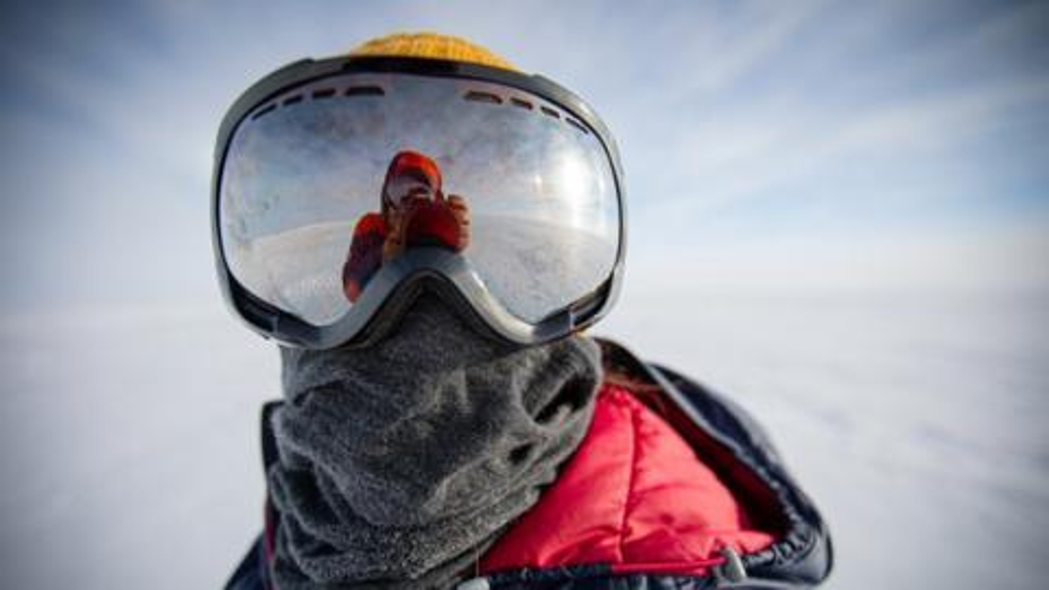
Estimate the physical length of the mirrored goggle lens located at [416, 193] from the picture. Around 17.3 cm.
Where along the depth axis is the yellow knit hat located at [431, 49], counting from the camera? Around 24.8 cm.
